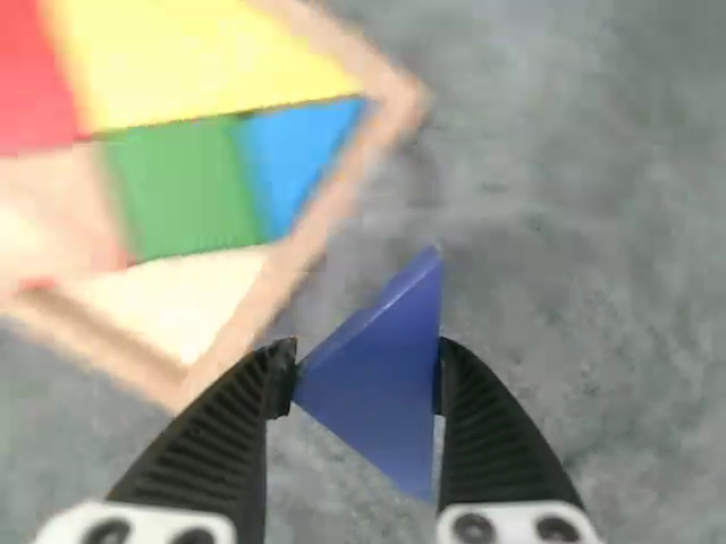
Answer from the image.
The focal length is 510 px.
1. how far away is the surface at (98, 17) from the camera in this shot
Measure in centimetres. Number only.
12.2
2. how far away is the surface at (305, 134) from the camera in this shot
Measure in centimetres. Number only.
13.6
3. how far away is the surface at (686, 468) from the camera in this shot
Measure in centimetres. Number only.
18.4
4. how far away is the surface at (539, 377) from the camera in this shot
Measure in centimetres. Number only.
17.1
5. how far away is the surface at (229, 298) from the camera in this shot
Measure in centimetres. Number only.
15.2
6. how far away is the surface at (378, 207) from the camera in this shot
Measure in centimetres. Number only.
15.1
